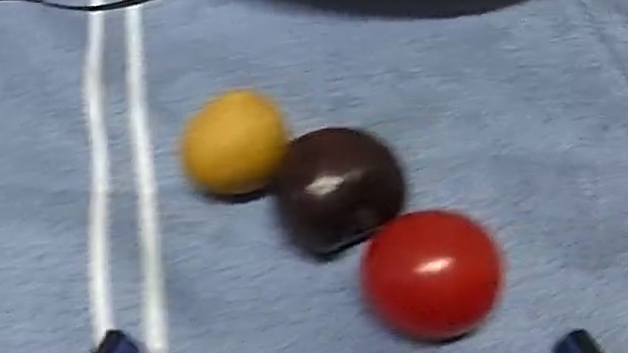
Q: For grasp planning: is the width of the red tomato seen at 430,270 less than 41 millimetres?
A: Yes.
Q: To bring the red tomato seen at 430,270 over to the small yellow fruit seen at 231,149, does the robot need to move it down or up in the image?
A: Up.
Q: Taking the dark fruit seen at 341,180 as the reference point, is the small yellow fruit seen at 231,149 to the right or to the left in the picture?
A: Left.
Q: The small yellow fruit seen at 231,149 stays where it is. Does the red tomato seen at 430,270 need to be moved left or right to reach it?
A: Left.
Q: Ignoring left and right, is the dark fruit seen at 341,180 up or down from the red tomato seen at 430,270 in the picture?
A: Up.
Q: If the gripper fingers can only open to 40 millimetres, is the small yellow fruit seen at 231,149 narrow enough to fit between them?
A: Yes.
